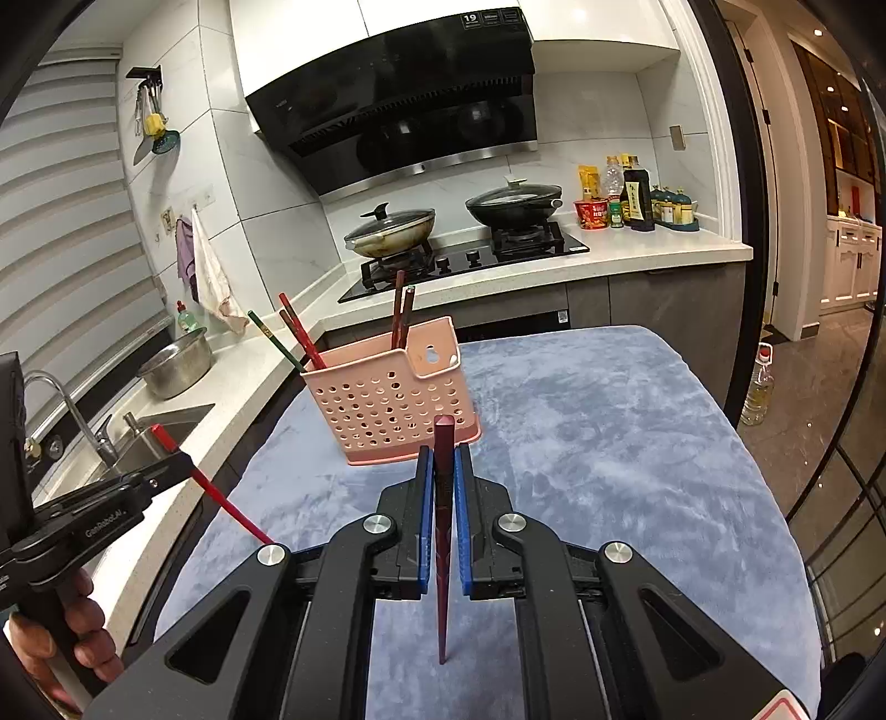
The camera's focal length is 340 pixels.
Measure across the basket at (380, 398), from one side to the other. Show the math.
Physical span ≈ 16.0 cm
Opposite edges: (373, 336), (408, 458)
Span in the image = √((408 - 373)² + (458 - 336)²) = 127 px
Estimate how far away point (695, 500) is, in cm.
24.3
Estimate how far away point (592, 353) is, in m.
0.51
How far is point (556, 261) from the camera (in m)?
0.85
